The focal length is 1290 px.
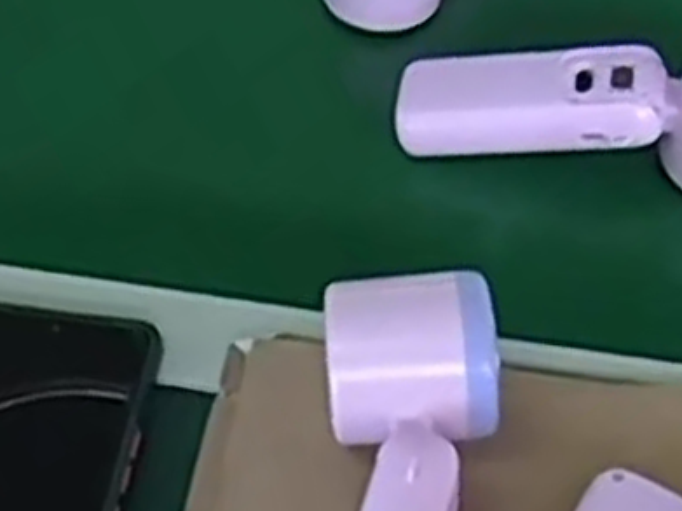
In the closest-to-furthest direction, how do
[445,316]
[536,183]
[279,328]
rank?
1. [445,316]
2. [279,328]
3. [536,183]

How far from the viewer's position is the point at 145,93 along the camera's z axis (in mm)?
676

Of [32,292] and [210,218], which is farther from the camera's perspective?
[210,218]

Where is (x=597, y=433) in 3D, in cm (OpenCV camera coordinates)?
(8.9, 6.2, 44.8)

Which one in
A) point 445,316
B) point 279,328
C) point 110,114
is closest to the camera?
point 445,316

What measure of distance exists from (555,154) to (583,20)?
0.404 ft

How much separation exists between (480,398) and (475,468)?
0.035 meters

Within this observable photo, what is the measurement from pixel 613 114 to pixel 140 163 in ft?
0.949

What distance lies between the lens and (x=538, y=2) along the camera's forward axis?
2.014 feet

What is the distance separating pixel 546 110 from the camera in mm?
511

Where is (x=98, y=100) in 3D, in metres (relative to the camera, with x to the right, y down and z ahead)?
(-0.129, -0.082, 0.689)

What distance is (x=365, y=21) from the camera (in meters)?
0.579

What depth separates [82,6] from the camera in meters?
0.668

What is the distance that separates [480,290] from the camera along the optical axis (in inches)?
16.82

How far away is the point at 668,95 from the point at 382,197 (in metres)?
0.129

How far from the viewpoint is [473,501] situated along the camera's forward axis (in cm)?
43.2

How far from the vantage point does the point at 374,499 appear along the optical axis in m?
0.396

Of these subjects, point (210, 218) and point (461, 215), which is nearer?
point (461, 215)

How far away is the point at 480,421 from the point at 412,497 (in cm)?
4.0

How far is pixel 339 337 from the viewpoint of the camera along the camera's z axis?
0.425 m

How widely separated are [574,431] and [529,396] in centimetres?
2.2

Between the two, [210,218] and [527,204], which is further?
[210,218]

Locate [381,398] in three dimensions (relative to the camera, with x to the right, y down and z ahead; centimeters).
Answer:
(1.3, 4.6, 42.0)
